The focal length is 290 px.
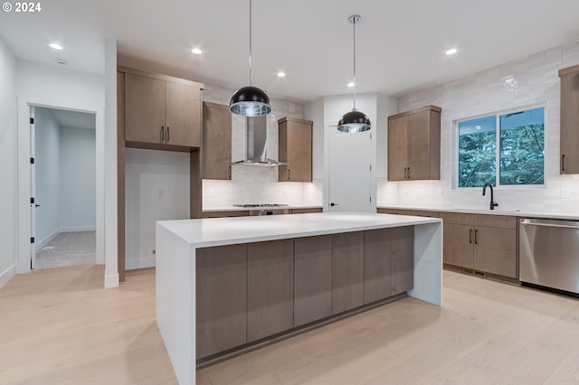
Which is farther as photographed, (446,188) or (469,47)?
(446,188)

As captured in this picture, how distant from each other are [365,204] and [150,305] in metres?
3.66

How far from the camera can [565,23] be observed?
2.99 meters

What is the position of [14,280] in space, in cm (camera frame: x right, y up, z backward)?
(-346, -111, -363)

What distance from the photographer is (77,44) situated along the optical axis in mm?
3492

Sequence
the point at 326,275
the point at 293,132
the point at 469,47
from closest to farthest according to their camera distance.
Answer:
the point at 326,275 < the point at 469,47 < the point at 293,132

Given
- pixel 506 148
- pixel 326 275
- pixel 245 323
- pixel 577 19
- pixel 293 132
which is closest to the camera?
pixel 245 323

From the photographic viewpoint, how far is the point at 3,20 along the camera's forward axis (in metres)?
2.99

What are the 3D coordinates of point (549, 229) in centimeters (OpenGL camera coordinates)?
(288, -41, -318)

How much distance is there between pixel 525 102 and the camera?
3.83 m

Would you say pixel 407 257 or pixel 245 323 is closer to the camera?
pixel 245 323

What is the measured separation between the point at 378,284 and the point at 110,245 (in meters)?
3.07

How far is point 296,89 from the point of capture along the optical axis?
4.98 metres

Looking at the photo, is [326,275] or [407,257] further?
[407,257]

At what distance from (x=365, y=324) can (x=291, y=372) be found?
0.90 m

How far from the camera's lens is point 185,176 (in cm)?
462

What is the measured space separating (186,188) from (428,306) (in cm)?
372

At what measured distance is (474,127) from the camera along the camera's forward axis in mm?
4496

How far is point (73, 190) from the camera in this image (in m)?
7.88

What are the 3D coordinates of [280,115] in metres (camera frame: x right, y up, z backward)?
(-0.17, 1.50, -5.57)

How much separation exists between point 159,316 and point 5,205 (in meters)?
2.90

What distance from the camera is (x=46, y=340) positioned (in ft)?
7.22

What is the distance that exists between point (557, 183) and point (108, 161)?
5442 mm
